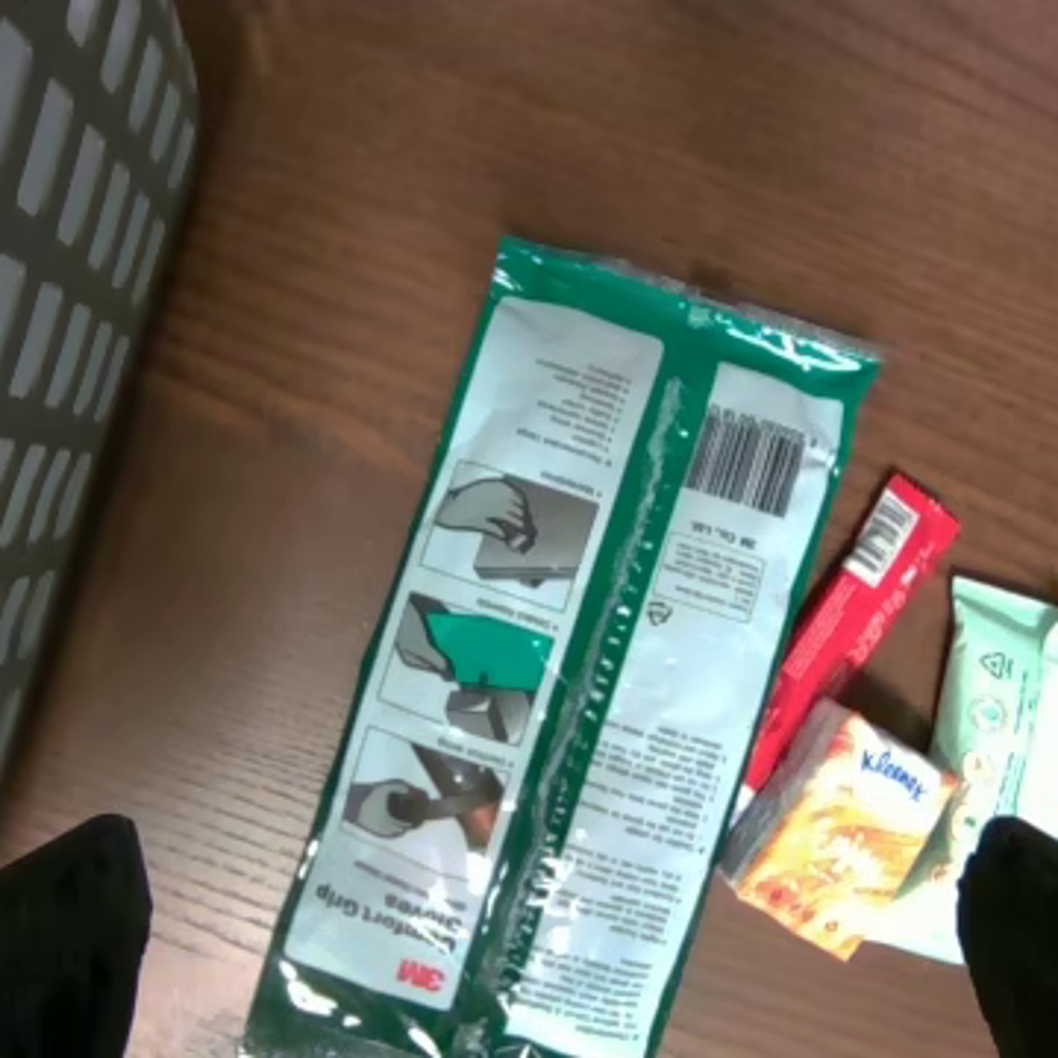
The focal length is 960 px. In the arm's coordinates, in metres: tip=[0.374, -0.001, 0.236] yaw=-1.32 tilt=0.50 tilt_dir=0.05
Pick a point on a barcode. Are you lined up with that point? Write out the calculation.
Barcode: at (750, 456)
Going straight down, the gripper lands at: (473, 652)
Gap right in the image ~ 0.094 m
Gap up in the image ~ 0.067 m
Image right, in the arm's axes = (cos(yaw), sin(yaw)) = (cos(-1.32), sin(-1.32)) = (0.248, -0.969)
Image up, in the arm's axes = (-sin(yaw), cos(yaw)) = (0.969, 0.248)
Move = gap right * image right + gap up * image up = 0.094 * (0.248, -0.969) + 0.067 * (0.969, 0.248) = (0.088, -0.074) m
Target = tip + move = (0.374, -0.001) + (0.088, -0.074) = (0.462, -0.075) m
Length of the move = sqrt(0.088**2 + (-0.074)**2) = 0.115 m
Lined up (within 0.02 m)? 0.115 >= 0.02, so no
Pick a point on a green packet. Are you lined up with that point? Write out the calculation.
Green packet: at (489, 921)
Going straight down, the gripper lands at: (473, 652)
Gap right in the image ~ 0.006 m
Gap up in the image ~ -0.090 m
Image right, in the arm's axes = (cos(yaw), sin(yaw)) = (cos(-1.32), sin(-1.32)) = (0.248, -0.969)
Image up, in the arm's axes = (-sin(yaw), cos(yaw)) = (0.969, 0.248)
Move = gap right * image right + gap up * image up = 0.006 * (0.248, -0.969) + (-0.090) * (0.969, 0.248) = (-0.086, -0.028) m
Target = tip + move = (0.374, -0.001) + (-0.086, -0.028) = (0.288, -0.029) m
Length of the move = sqrt((-0.086)**2 + (-0.028)**2) = 0.090 m
Lined up (within 0.02 m)? 0.090 >= 0.02, so no
